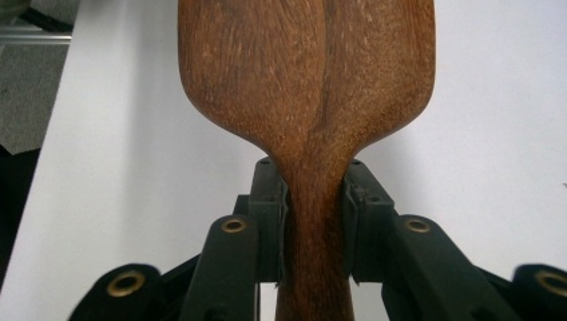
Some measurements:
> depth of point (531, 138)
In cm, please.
Roughly 22.5 cm from the viewpoint.
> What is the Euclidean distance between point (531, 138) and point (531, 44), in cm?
Looks like 11.1 cm.
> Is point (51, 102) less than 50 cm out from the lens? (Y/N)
N
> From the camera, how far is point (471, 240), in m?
Somewhere near 0.185 m.
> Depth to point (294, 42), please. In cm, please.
Somewhere near 6.9 cm.
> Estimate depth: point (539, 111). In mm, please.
The camera is 238 mm from point (539, 111).
